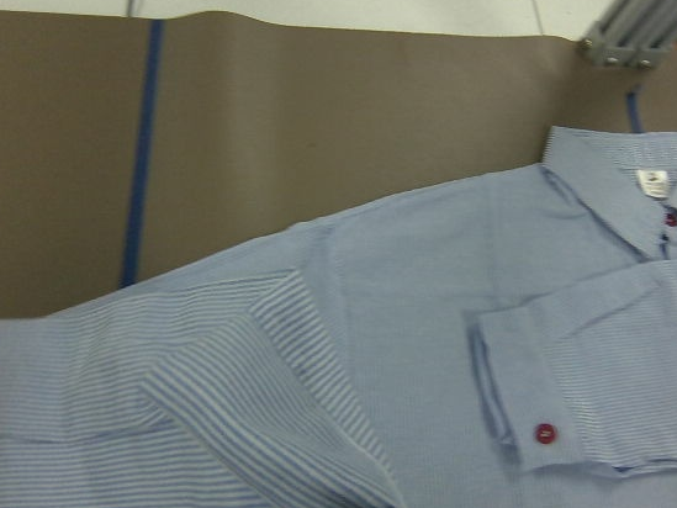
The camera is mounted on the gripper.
Not the pixel distance, the real one: how far is the surface at column 211, row 374 from the surface at column 455, row 422? Give it in millimeters. -> About 215 millimetres.
Estimate the distance that separates the surface at column 48, row 176 and the surface at column 59, row 94. Give it in millimeters. -> About 69 millimetres.
How far into the scene is the surface at column 211, row 374, counting from the camera? Give it in millimeters. -> About 195 millimetres.
Can you tell how far the surface at column 143, row 185 is from the camera? Give it in millimeters. -> About 400 millimetres.
Would you say the surface at column 59, row 94 is behind the surface at column 455, row 422, depth-wise, from the camera's view? -> Yep.
How distant is the surface at column 350, row 290 from the surface at column 143, row 185? Give it in millimeters. -> About 160 millimetres.
Find the depth of the surface at column 517, row 186. Give it in millimeters. -> About 441 millimetres.
